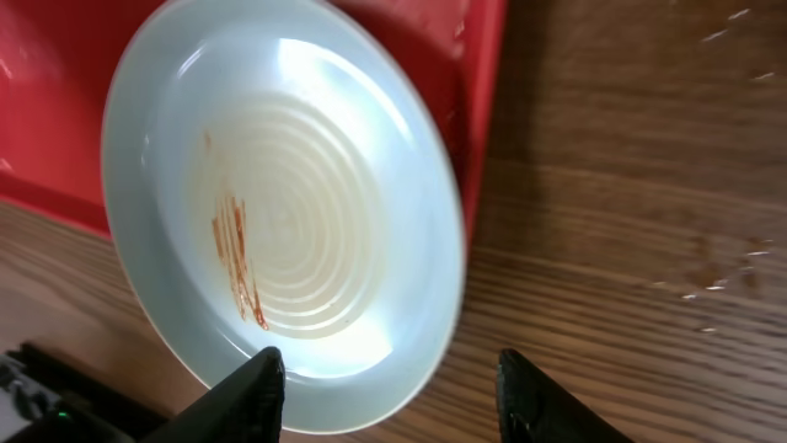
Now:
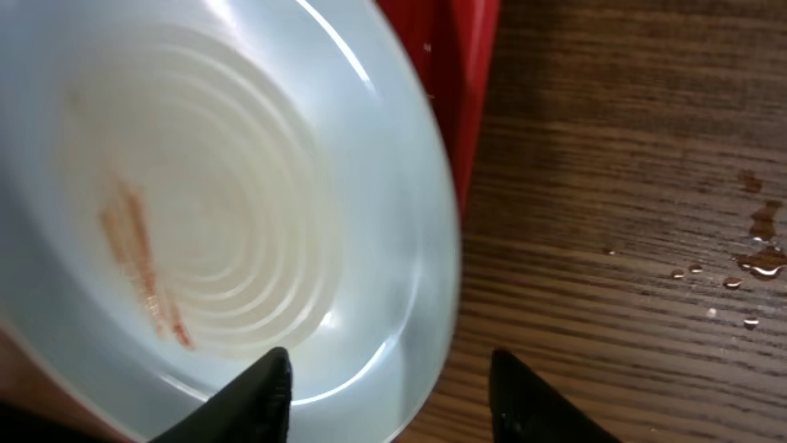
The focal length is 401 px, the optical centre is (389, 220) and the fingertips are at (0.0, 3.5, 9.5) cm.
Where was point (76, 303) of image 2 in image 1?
[184, 289]
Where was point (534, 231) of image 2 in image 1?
[531, 247]
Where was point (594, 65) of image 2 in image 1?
[565, 128]
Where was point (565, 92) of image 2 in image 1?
[546, 145]
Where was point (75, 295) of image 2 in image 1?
[184, 283]
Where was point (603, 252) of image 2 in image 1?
[584, 265]
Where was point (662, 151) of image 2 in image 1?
[619, 189]
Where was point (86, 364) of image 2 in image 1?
[188, 339]
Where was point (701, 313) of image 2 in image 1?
[666, 318]
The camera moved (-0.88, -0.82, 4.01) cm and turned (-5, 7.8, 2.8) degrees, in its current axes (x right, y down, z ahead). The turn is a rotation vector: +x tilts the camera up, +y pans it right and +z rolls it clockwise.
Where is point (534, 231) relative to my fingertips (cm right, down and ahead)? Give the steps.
Same point in image 1: (531, 247)
Lens distortion: small
With the camera's turn undone = (531, 247) rotated by (5, -7.8, -2.8) degrees = (472, 206)
Shift in x = 472 - 534 = -62 px
Pixels from centre = 472 - 389 = 83 px
Depth = (focal length × move right - pixels from centre × move ahead) / shift = (401 × (-0.88) - 83 × 4.01) / (-62) = (-352.88 - 332.83) / (-62) = -685.71 / (-62) = 11.1 cm
Right of the camera = (x - centre x) × depth / focal length = (534 - 389) × 11.1 / 401 = 4.0 cm
Down from the camera = (y - centre y) × depth / focal length = (231 - 220) × 11.1 / 401 = 0.3 cm
From the fingertips = (right, down, depth) - fingertips = (4.0, 0.3, 11.1) - (0.0, 3.5, 9.5) = (4.0, -3.2, 1.6) cm
Would closing now pinch that exact spot? no
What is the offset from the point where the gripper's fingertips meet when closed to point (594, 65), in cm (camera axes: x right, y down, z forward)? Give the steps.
Same point in image 1: (565, 128)
Lens distortion: small
With the camera's turn undone = (565, 128) rotated by (5, -7.8, -2.8) degrees = (501, 89)
Shift in x = 501 - 594 = -93 px
Pixels from centre = 501 - 389 = 112 px
Depth = (focal length × move right - pixels from centre × move ahead) / shift = (401 × (-0.88) - 112 × 4.01) / (-93) = (-352.88 - 449.12) / (-93) = -802 / (-93) = 8.6 cm
Right of the camera = (x - centre x) × depth / focal length = (594 - 389) × 8.6 / 401 = 4.4 cm
Down from the camera = (y - centre y) × depth / focal length = (65 - 220) × 8.6 / 401 = -3.3 cm
From the fingertips = (right, down, depth) - fingertips = (4.4, -3.3, 8.6) - (0.0, 3.5, 9.5) = (4.4, -6.8, -0.9) cm
Would closing now pinch that exact spot? no
